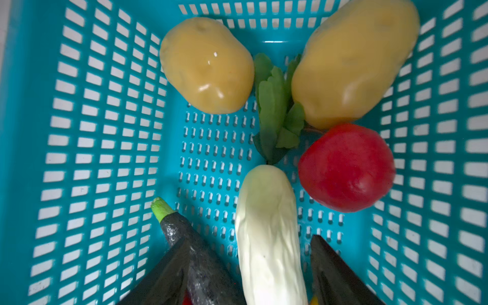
Find the gripper displacement, left-right and up-down in the camera view, that aligns it with the turquoise basket at 92,132. Use centimetres.
left: 11.2, up: 4.2

How far ahead of the fingertips is the turquoise basket at 92,132, measured along the gripper's pointing direction, in centimetres? Digits only.
5.4

